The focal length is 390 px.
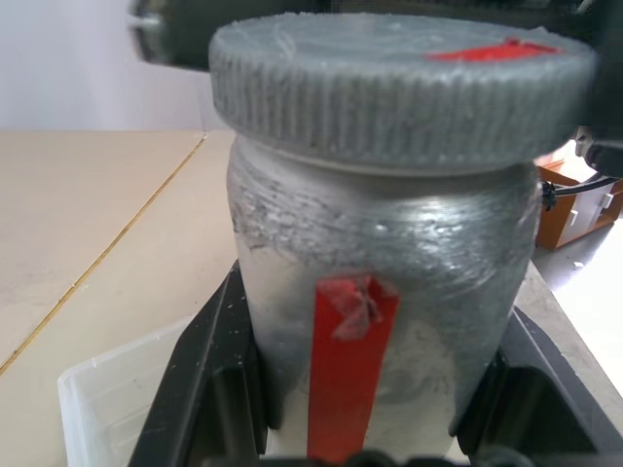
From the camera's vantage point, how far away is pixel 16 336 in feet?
0.926

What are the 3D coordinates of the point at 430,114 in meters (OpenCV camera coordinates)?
(0.014, -0.015, 0.046)

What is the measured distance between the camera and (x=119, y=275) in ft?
1.114

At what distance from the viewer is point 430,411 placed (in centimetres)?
6.2

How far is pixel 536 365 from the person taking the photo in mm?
61

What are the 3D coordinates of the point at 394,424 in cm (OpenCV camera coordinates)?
(1.3, 3.1, 6.2)

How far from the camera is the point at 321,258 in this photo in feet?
0.180

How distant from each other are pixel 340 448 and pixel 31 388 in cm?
26.0

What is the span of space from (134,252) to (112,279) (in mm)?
41

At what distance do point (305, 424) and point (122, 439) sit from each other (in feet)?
0.624

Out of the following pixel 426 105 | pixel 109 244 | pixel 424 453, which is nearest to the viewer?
pixel 426 105

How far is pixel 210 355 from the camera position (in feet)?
0.199

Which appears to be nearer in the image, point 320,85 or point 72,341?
point 320,85

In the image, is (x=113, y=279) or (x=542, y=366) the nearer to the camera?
(x=542, y=366)

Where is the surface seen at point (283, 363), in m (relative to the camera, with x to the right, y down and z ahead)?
(-0.004, 0.020, 0.060)

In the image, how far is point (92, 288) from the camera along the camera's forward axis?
1.071ft

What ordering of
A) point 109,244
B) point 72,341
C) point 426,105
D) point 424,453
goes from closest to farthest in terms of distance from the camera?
point 426,105
point 424,453
point 72,341
point 109,244

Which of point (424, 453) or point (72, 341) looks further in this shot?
point (72, 341)

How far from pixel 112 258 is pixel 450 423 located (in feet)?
1.196

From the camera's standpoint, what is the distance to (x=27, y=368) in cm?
25.6

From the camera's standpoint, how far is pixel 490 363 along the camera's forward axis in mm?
63

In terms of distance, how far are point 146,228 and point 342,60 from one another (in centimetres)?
40.1

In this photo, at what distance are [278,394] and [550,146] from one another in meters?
0.056
